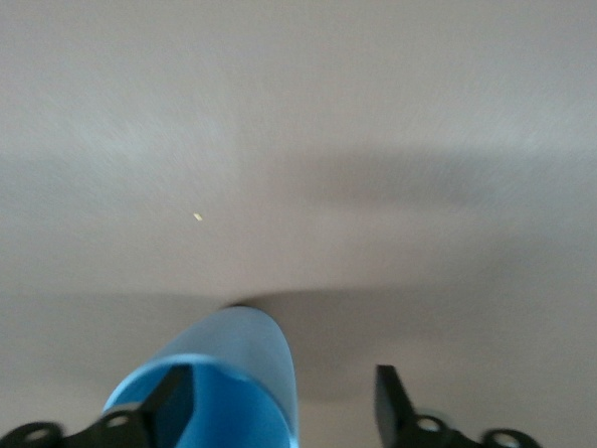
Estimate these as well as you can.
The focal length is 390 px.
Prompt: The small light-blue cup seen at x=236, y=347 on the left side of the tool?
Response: yes

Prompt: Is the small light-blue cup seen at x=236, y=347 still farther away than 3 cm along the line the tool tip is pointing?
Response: no

